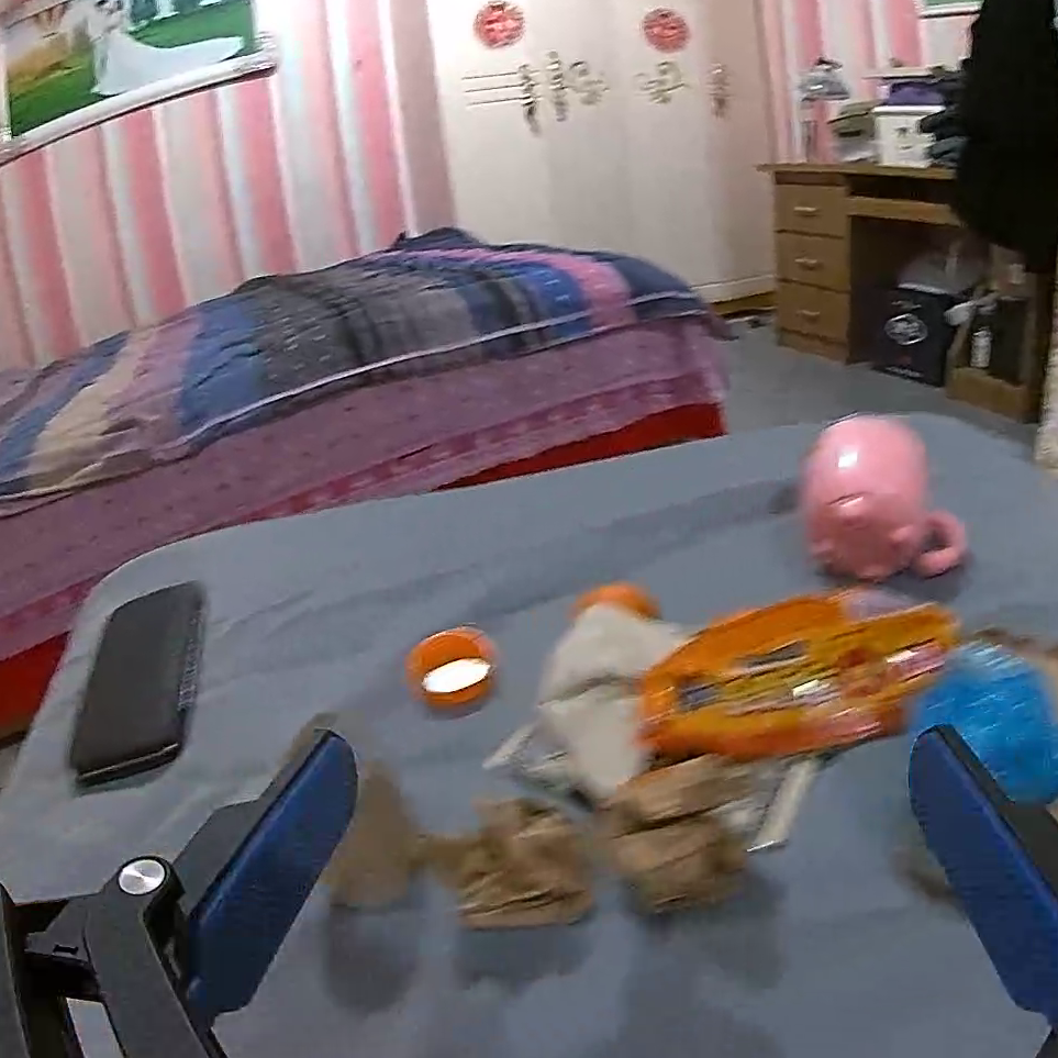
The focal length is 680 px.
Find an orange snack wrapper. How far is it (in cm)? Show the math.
Pixel: (794, 688)
Opposite edges: (791, 598), (806, 756)
Apparent span = √((806 - 791)² + (756 - 598)²) = 159 px
Physical span ≈ 6.6 cm
Distance from the camera = focal length · physical span / apparent span = 680 · 6.6 / 159 = 28.2 cm
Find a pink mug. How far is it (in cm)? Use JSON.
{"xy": [871, 518], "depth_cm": 33.6}
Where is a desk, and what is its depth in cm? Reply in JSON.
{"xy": [860, 265], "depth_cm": 217.5}
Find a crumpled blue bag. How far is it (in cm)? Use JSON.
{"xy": [1014, 726], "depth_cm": 20.2}
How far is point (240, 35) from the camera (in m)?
1.91
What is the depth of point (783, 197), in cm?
228.4
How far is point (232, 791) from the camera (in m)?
0.26
